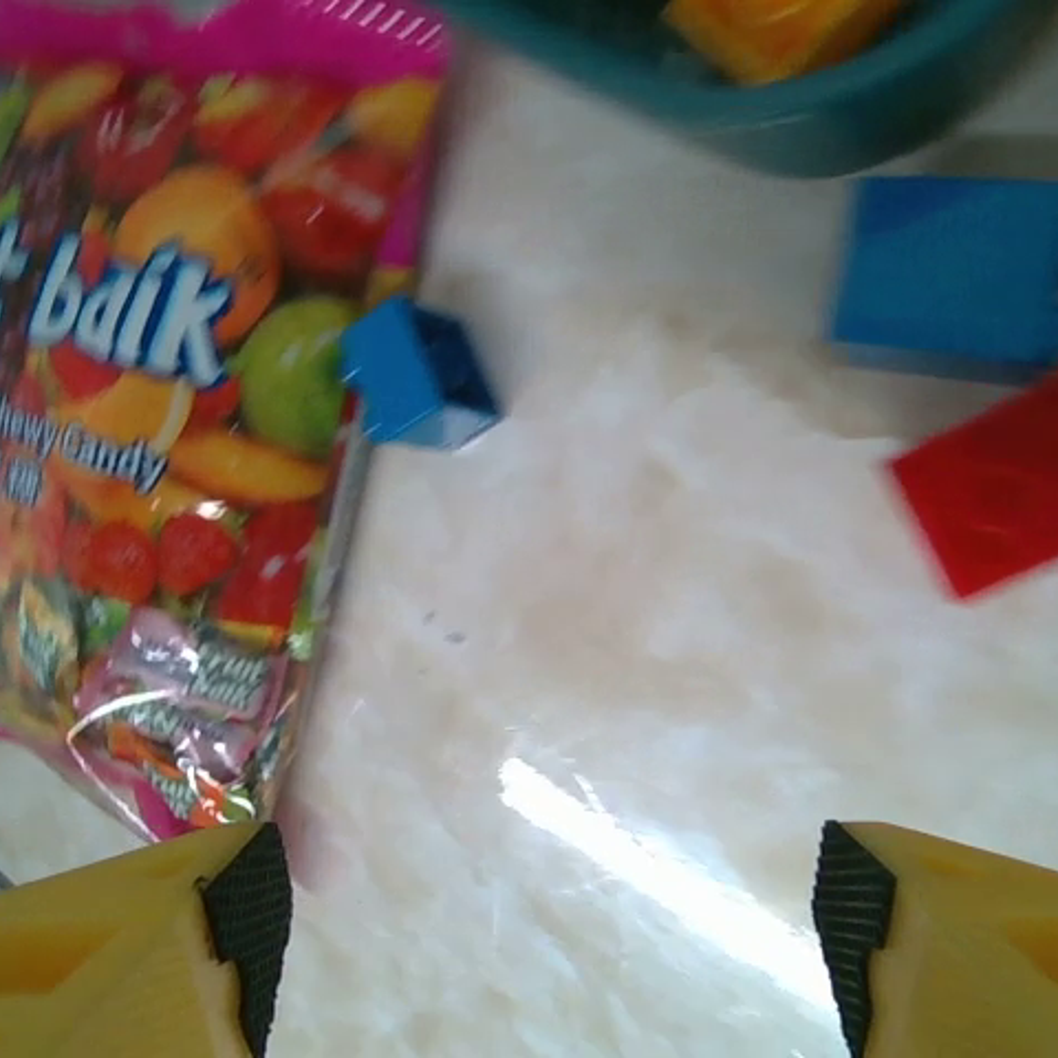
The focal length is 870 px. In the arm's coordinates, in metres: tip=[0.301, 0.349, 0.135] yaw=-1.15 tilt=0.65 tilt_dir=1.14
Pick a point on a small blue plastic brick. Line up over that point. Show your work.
Small blue plastic brick: at (962, 270)
Going straight down, the gripper lands at: (786, 697)
Offset right in the image ≈ 0.039 m
Offset up in the image ≈ 0.085 m
Image right, in the arm's axes = (cos(yaw), sin(yaw)) = (cos(-1.15), sin(-1.15)) = (0.408, -0.913)
Image up, in the arm's axes = (-sin(yaw), cos(yaw)) = (0.913, 0.408)
Move = offset right × image right + offset up × image up = 0.039 × (0.408, -0.913) + 0.085 × (0.913, 0.408) = (0.094, -0.001) m
New position = tip + move = (0.301, 0.349) + (0.094, -0.001) = (0.395, 0.348) m
Distance to move = √(0.094² + (-0.001)²) = 0.094 m
Lined up before the move (within 0.02 m)? 0.094 ≥ 0.02, so no
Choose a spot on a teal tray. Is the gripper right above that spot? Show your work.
Teal tray: at (840, 120)
Going straight down, the gripper lands at: (786, 697)
Offset right in the image ≈ 0.021 m
Offset up in the image ≈ 0.108 m
Image right, in the arm's axes = (cos(yaw), sin(yaw)) = (cos(-1.15), sin(-1.15)) = (0.408, -0.913)
Image up, in the arm's axes = (-sin(yaw), cos(yaw)) = (0.913, 0.408)
Move = offset right × image right + offset up × image up = 0.021 × (0.408, -0.913) + 0.108 × (0.913, 0.408) = (0.107, 0.025) m
New position = tip + move = (0.301, 0.349) + (0.107, 0.025) = (0.408, 0.374) m
Distance to move = √(0.107² + 0.025²) = 0.110 m
Lined up (within 0.02 m)? 0.110 ≥ 0.02, so no
